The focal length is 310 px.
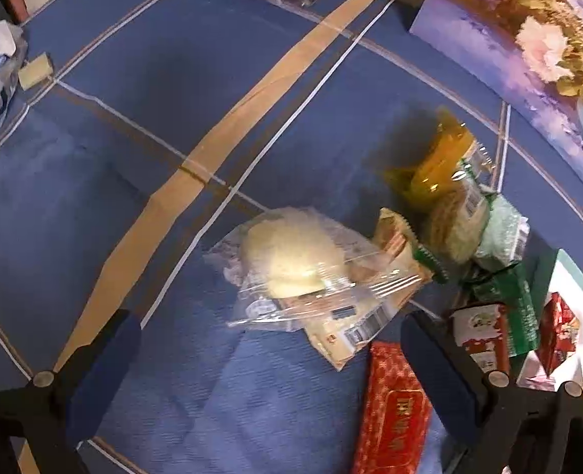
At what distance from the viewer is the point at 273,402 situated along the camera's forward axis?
0.601ft

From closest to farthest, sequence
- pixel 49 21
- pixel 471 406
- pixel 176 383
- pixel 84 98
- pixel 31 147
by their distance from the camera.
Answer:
pixel 471 406 → pixel 176 383 → pixel 31 147 → pixel 84 98 → pixel 49 21

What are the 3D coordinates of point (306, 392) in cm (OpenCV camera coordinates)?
(1.1, 10.2, 18.8)

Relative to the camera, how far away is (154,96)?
9.09 inches

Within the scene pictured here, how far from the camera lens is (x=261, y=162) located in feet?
0.75

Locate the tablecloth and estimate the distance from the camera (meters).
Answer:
(76, 200), 0.196 meters

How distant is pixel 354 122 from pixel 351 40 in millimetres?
119

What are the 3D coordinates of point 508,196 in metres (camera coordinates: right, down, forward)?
(0.221, -0.037, 0.260)

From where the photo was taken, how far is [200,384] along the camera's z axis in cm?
17.9

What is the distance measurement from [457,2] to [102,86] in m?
0.39

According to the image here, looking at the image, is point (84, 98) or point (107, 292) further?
point (84, 98)

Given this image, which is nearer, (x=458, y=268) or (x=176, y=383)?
(x=176, y=383)

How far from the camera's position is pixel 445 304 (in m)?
0.22

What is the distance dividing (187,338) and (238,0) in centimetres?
35.4

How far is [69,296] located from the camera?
0.582ft

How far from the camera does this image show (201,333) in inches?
7.42

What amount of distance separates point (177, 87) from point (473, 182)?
24.8cm

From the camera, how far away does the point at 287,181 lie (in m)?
0.23
